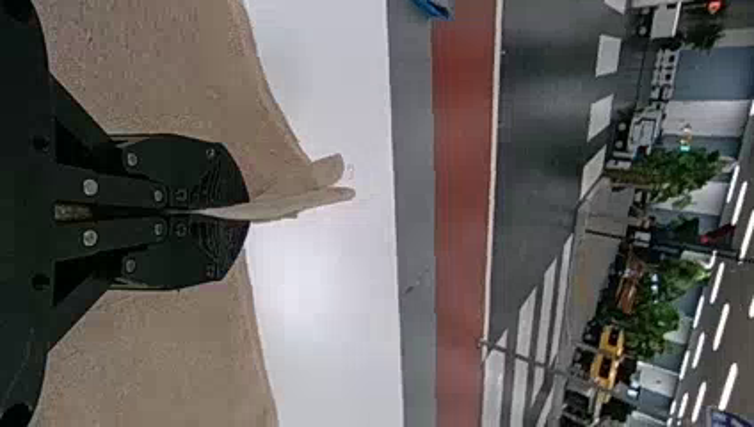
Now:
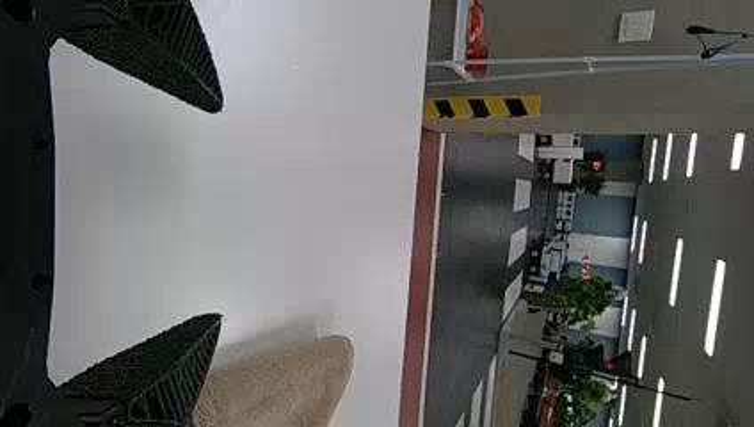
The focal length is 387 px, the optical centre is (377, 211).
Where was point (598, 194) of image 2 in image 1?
[711, 48]
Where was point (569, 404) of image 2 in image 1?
[654, 283]
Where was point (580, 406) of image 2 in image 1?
[666, 284]
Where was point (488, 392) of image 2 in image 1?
[562, 270]
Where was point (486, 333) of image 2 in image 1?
[561, 210]
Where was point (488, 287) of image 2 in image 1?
[562, 164]
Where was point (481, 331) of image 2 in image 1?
[554, 209]
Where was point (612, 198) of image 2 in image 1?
[731, 51]
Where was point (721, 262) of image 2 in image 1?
out of view
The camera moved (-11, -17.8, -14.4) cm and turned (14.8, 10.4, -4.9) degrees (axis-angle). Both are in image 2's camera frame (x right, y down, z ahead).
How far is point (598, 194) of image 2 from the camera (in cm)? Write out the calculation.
Match in image 1: (711, 48)
Lens distortion: small
With the camera's turn undone = (711, 48) rotated by (-14.8, -10.4, 4.9) degrees = (596, 189)
Shift in y = 189 - 194 = -5 px, too small to triangulate
Depth: about 1176.1 cm
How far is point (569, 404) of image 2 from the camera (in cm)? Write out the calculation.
Match in image 1: (654, 283)
Lens distortion: small
With the camera's turn undone = (654, 283) rotated by (-14.8, -10.4, 4.9) degrees = (567, 401)
Shift in y = 401 - 404 = -3 px, too small to triangulate
Depth: about 931.5 cm
